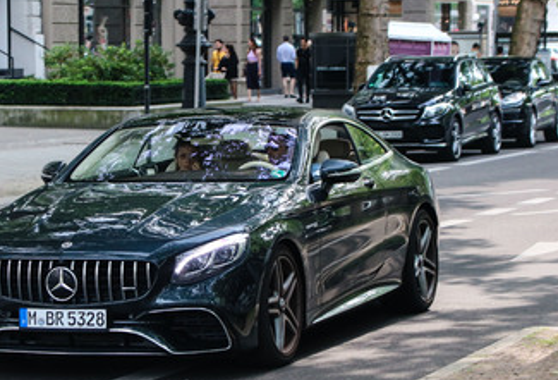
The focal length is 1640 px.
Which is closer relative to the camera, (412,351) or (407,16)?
(412,351)

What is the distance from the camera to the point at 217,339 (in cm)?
854

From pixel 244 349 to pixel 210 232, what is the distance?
649 millimetres

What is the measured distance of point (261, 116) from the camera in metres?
10.4

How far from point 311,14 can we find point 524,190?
33677mm

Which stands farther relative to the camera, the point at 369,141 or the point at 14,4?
the point at 14,4

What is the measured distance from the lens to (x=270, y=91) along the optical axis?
50449 millimetres

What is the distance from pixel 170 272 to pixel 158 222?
411mm

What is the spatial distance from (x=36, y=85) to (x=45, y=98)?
32 centimetres

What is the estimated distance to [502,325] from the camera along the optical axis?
34.9 ft

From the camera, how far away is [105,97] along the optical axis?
3183 centimetres

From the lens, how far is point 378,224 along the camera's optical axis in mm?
10517

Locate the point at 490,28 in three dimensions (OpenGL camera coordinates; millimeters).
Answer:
(9301, 7116, -73289)

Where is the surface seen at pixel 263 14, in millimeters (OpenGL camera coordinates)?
(-483, 5426, -51084)

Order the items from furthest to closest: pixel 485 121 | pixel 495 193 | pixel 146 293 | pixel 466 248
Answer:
pixel 485 121 > pixel 495 193 > pixel 466 248 > pixel 146 293

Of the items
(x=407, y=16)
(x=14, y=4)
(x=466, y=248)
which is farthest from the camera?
(x=407, y=16)

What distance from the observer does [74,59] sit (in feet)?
112

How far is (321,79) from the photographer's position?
3940 cm

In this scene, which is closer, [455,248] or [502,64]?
[455,248]

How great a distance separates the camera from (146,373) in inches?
352

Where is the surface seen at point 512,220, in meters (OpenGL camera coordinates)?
(2.42, -0.32, -17.23)

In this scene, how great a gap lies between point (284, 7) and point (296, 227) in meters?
42.6

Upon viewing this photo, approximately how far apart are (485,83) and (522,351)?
20.5 meters
